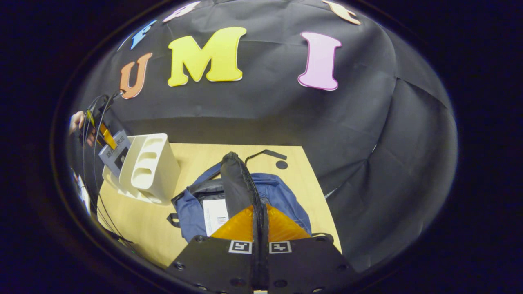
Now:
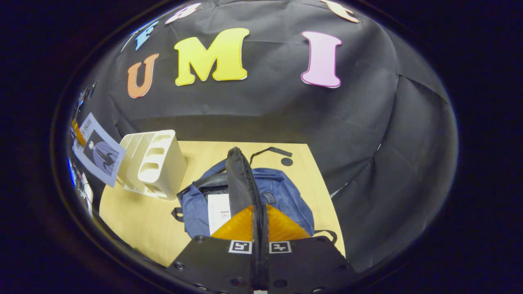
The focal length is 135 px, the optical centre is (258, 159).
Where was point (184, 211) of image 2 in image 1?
[180, 217]
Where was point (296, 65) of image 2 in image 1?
[294, 67]
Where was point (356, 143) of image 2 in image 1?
[351, 146]
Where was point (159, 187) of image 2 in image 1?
[153, 193]
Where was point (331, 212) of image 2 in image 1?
[326, 214]
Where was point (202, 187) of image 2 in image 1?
[196, 192]
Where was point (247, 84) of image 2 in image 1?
[242, 86]
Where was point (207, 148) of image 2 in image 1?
[201, 151]
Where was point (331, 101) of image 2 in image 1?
[327, 104]
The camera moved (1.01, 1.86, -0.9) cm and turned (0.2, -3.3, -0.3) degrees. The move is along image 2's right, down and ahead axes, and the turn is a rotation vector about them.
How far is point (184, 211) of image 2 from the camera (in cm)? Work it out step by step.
Match in image 1: (180, 217)
Lens distortion: too large to triangulate
Estimated depth ≈ 37.7 cm
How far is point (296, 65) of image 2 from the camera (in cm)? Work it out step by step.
Match in image 1: (294, 67)
Lens distortion: too large to triangulate
Estimated depth ≈ 38.4 cm
